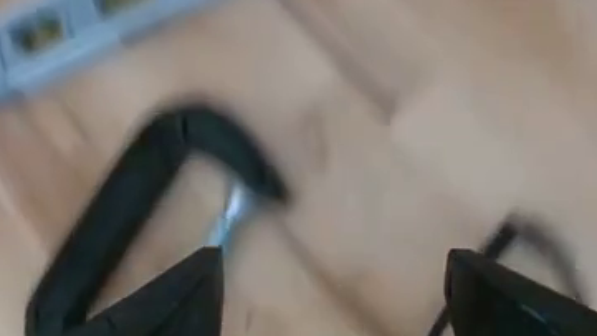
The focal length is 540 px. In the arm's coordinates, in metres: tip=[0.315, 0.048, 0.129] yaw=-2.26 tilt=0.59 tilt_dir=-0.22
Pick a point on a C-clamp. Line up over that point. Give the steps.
C-clamp: at (105, 225)
Going straight down, the gripper lands at: (397, 262)
Gap right in the image ≈ -0.136 m
Gap up in the image ≈ 0.017 m
Image right, in the arm's axes = (cos(yaw), sin(yaw)) = (cos(-2.26), sin(-2.26)) = (-0.636, -0.772)
Image up, in the arm's axes = (-sin(yaw), cos(yaw)) = (0.772, -0.636)
Move = gap right × image right + gap up × image up = -0.136 × (-0.636, -0.772) + 0.017 × (0.772, -0.636) = (0.100, 0.094) m
New position = tip + move = (0.315, 0.048) + (0.100, 0.094) = (0.415, 0.142) m
Distance to move = √(0.100² + 0.094²) = 0.137 m
Lined up before moving (within 0.02 m)? 0.137 ≥ 0.02, so no
